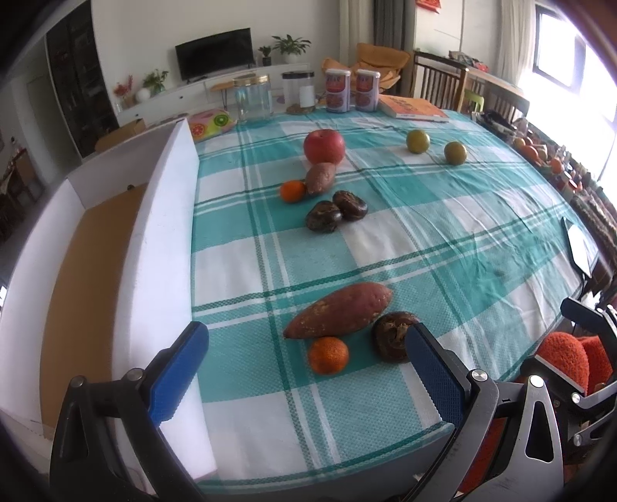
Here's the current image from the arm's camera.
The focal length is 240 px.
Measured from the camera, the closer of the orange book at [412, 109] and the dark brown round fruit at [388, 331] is the dark brown round fruit.
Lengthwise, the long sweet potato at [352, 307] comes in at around 4 in.
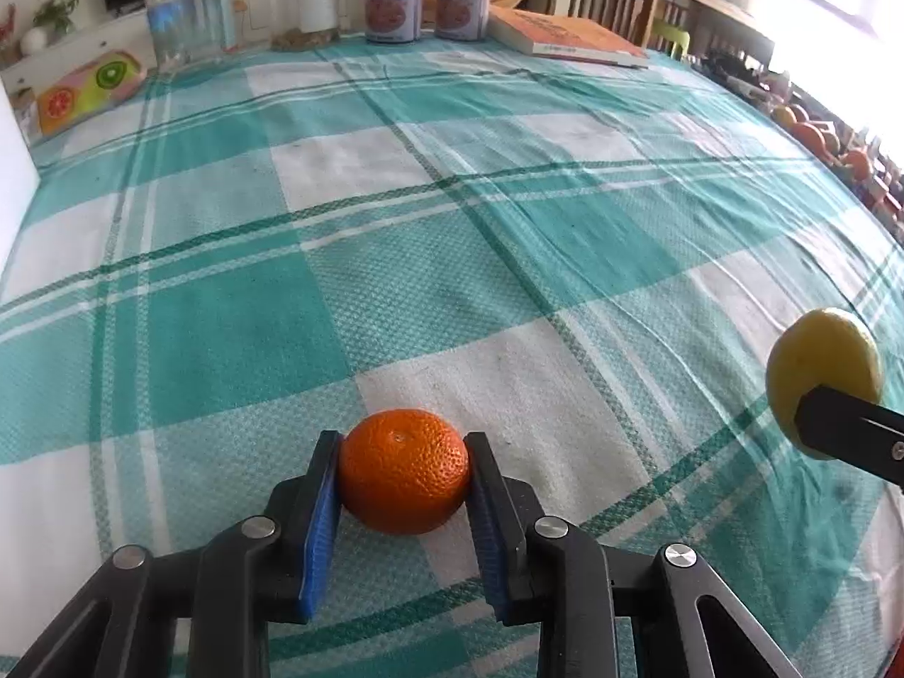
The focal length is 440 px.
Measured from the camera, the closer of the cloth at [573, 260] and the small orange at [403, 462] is the small orange.
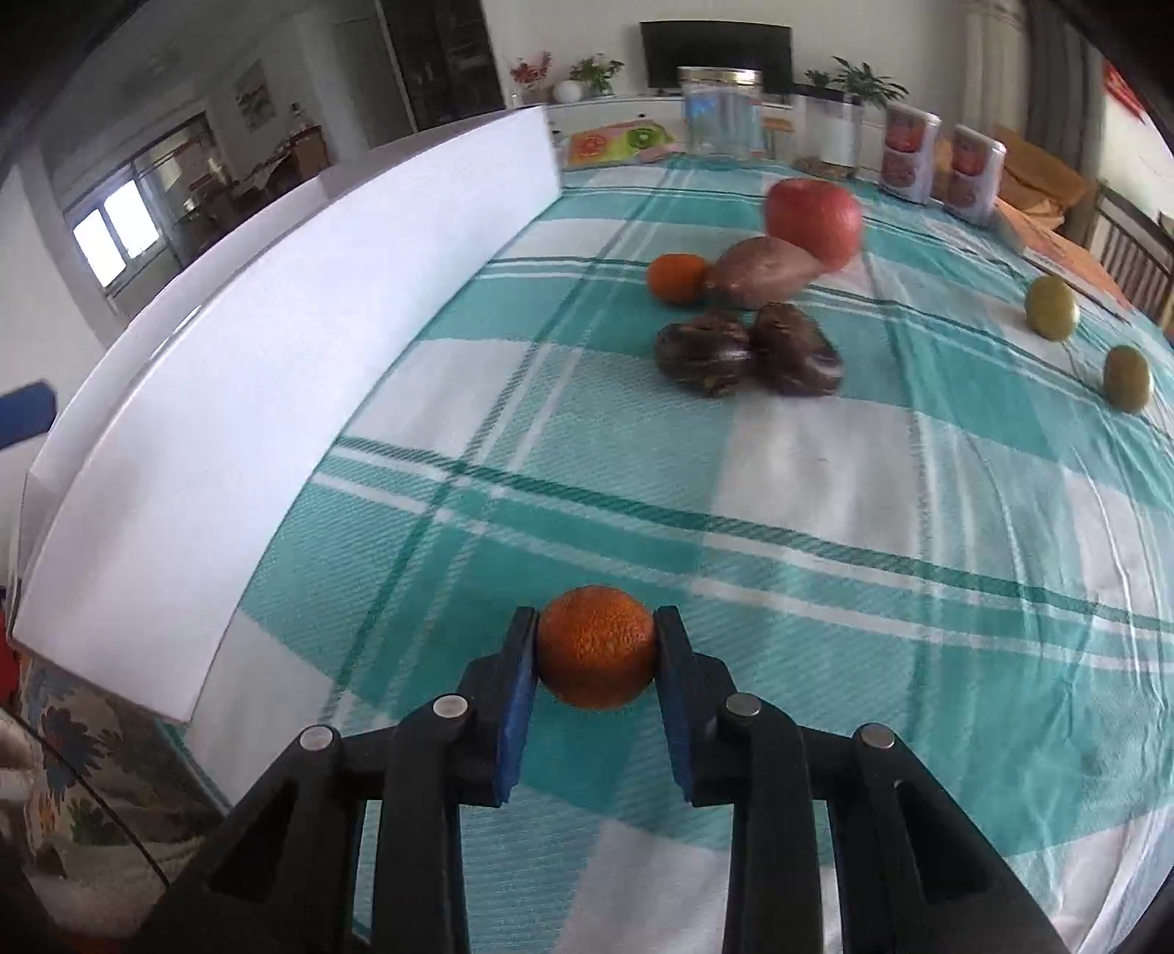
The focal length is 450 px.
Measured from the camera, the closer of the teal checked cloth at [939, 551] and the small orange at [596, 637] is the small orange.
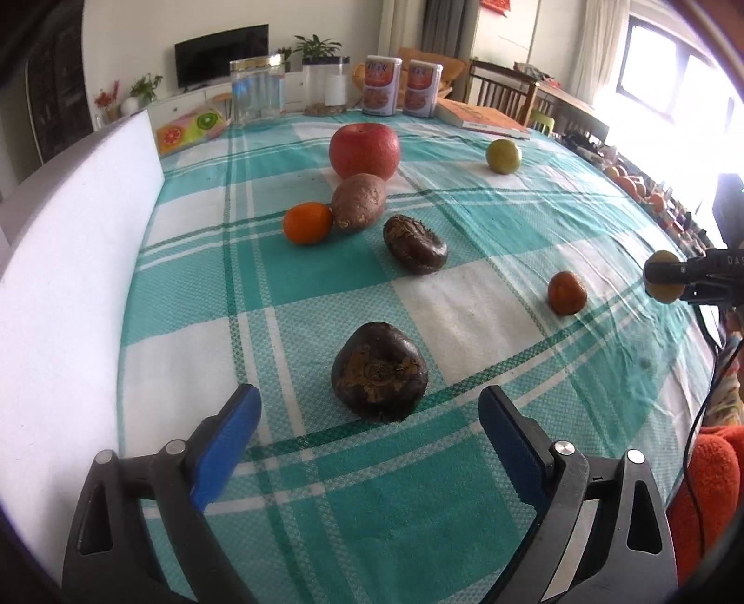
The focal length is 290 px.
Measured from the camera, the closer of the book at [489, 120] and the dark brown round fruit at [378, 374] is the dark brown round fruit.
